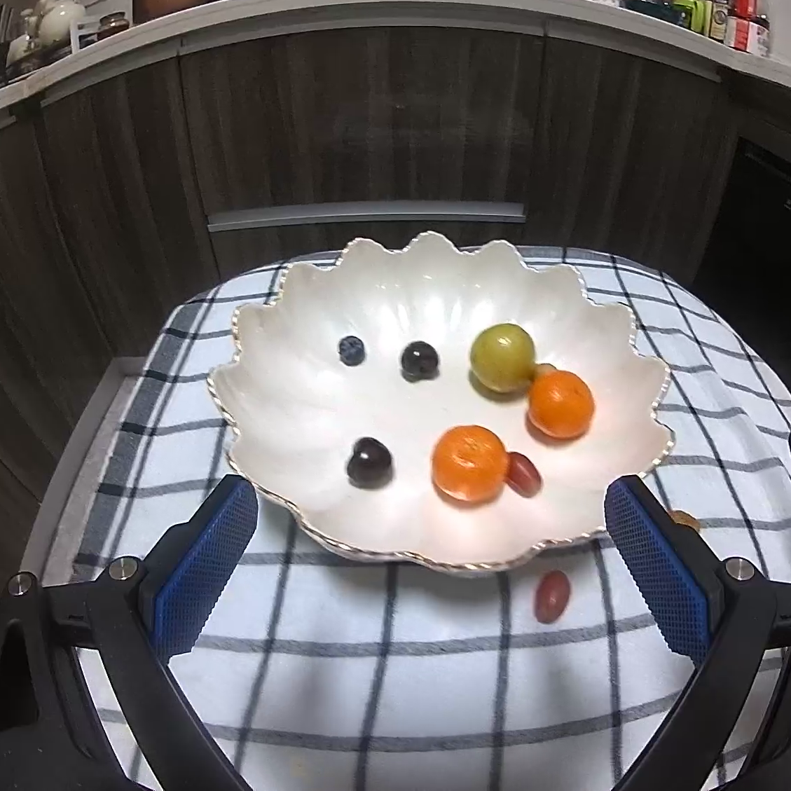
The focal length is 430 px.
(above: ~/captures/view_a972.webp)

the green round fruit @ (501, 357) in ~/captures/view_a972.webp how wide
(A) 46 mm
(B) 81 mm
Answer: A
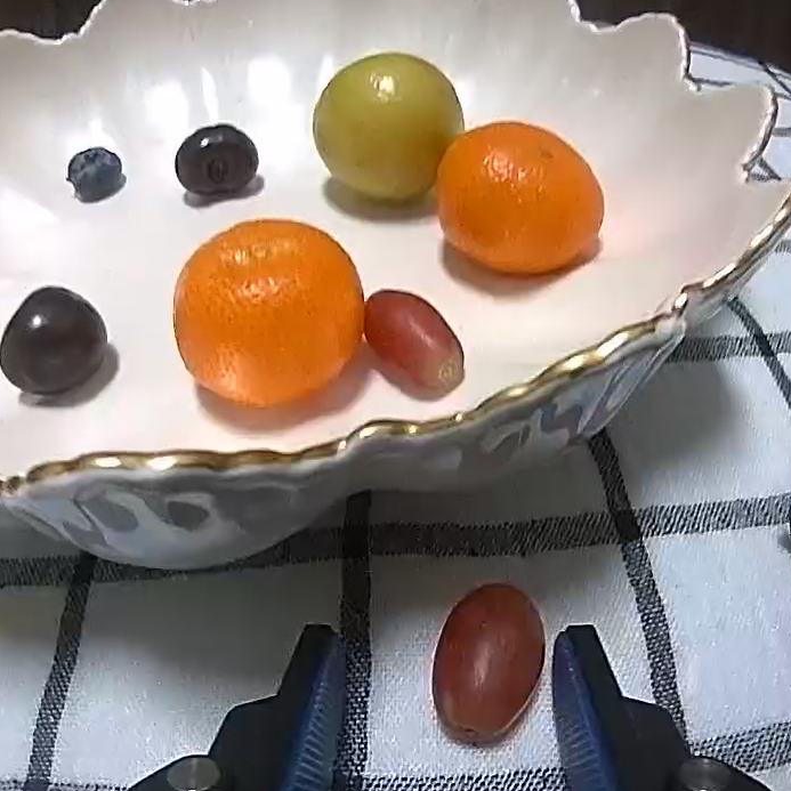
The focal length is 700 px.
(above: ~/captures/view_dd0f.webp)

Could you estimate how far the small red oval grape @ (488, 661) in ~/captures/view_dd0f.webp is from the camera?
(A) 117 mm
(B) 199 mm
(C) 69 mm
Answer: A
